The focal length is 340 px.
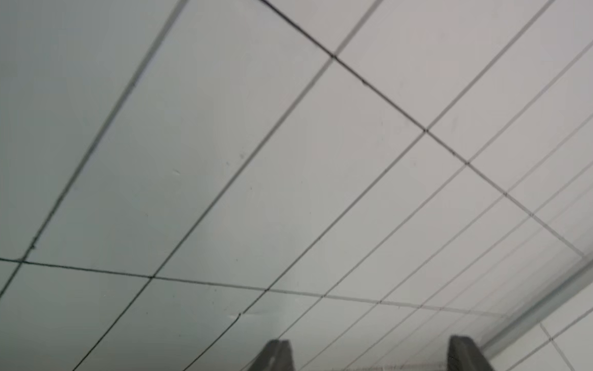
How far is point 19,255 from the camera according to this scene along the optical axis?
214mm

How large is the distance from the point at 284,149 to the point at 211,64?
0.06 meters

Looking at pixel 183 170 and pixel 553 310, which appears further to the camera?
pixel 553 310

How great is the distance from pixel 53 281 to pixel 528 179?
0.38 meters

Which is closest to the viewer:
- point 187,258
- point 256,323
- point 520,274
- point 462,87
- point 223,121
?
point 223,121

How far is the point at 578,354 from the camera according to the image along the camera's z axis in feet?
1.73

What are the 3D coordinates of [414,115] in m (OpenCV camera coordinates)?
(0.080, -0.044, 0.218)

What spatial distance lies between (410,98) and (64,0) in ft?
0.57

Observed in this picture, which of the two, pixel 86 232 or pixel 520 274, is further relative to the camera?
pixel 520 274

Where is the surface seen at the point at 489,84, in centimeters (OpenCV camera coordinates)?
(13.4, -6.6, 21.6)

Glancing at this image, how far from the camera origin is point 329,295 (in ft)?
1.12

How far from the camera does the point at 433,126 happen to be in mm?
229

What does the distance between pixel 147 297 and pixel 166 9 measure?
0.614 feet

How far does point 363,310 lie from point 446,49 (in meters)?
0.28

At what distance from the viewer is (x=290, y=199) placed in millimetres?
240

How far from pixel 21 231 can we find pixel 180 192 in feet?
0.25

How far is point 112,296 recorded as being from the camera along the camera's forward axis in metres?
0.25

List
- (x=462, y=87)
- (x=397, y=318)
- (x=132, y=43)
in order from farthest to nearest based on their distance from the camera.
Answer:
(x=397, y=318)
(x=462, y=87)
(x=132, y=43)

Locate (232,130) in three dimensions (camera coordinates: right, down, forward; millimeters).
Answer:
(-33, -29, 192)

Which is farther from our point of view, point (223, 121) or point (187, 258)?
point (187, 258)

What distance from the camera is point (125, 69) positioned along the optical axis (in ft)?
0.52

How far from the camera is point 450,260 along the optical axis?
37.5 centimetres

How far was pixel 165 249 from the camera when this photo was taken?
0.24m
